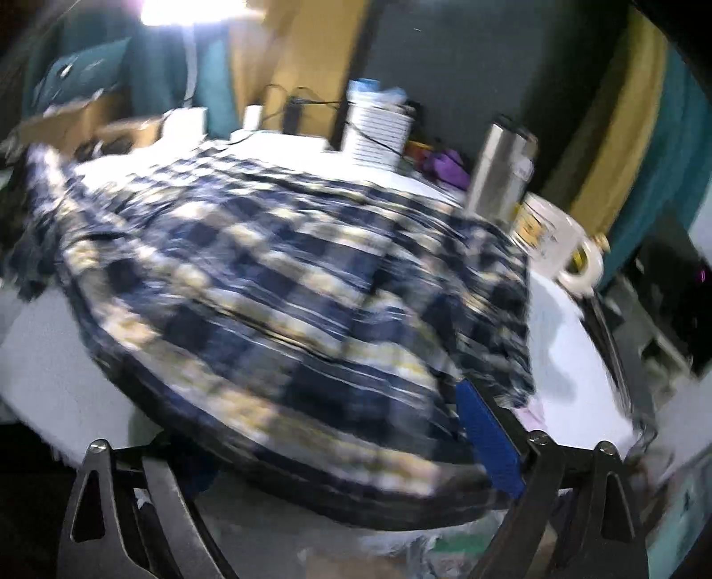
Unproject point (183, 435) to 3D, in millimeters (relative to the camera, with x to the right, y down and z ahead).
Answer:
(-52, 40, 65)

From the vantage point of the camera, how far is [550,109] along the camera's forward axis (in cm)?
42.3

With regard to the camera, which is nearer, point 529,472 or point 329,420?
point 529,472

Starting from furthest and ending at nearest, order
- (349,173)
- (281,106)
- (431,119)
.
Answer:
1. (431,119)
2. (281,106)
3. (349,173)

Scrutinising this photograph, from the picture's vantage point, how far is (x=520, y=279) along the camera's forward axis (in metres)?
0.202

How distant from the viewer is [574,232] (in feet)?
0.807

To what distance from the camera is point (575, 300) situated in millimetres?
267

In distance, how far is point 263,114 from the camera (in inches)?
17.83

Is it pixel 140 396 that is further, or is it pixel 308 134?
pixel 308 134

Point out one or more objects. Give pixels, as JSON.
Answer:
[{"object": "pants", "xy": [276, 285]}]

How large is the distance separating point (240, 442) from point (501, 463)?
7.7cm

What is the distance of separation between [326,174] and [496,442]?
39.5 centimetres

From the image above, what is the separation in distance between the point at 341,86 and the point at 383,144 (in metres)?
0.167

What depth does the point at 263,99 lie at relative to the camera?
434mm

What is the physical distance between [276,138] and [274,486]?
21.89 inches

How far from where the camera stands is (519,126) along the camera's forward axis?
266mm

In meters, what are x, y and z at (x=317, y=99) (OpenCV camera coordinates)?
(-0.073, -0.414, 0.436)

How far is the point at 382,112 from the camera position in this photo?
38.4 cm
